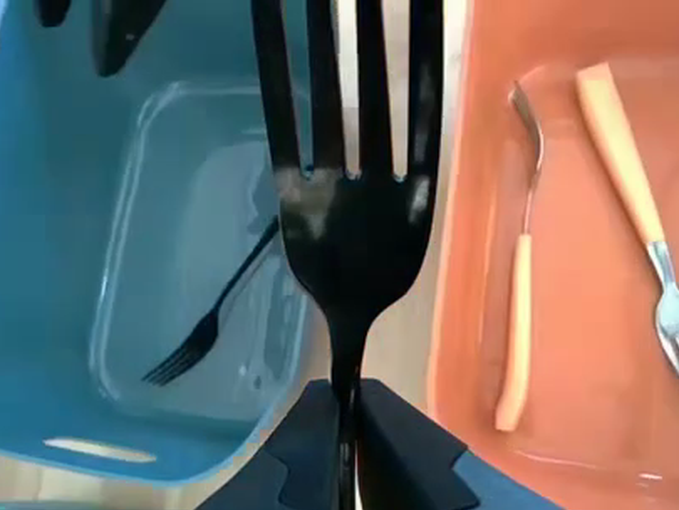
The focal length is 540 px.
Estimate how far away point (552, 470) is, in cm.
28.4
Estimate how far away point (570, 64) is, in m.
0.32
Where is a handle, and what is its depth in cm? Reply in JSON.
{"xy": [597, 93], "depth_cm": 31.1}
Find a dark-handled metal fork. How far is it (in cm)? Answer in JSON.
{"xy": [356, 218], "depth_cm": 9.8}
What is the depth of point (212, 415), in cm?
34.0
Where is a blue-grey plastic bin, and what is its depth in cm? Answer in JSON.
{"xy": [113, 210], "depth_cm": 37.5}
